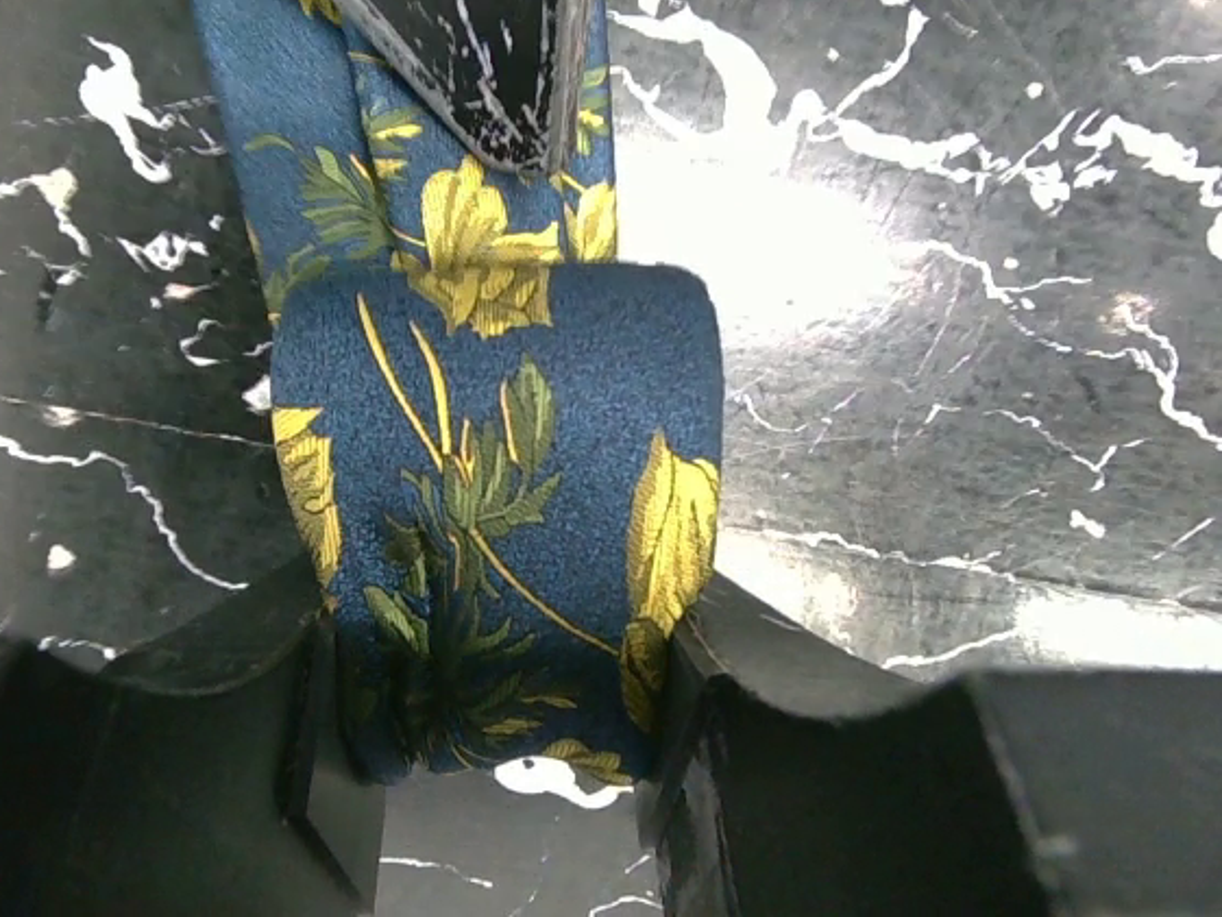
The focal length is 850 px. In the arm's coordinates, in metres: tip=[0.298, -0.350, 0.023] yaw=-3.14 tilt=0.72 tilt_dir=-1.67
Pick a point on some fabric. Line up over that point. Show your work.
Fabric: pixel (497, 395)
Where the gripper would land: (517, 512)
Offset right in the image ≈ -0.007 m
Offset up in the image ≈ 0.028 m
Image right, in the arm's axes = (cos(yaw), sin(yaw)) = (cos(-3.14), sin(-3.14)) = (-1.000, -0.002)
Image up, in the arm's axes = (-sin(yaw), cos(yaw)) = (0.002, -1.000)
Move = offset right * image right + offset up * image up = -0.007 * (-1.000, -0.002) + 0.028 * (0.002, -1.000) = (0.007, -0.028) m
Goal = tip + move = (0.298, -0.350) + (0.007, -0.028) = (0.305, -0.378) m
Length of the move = sqrt(0.007^2 + (-0.028)^2) = 0.029 m
Already lined up (within 0.02 m)? 0.029 >= 0.02, so no
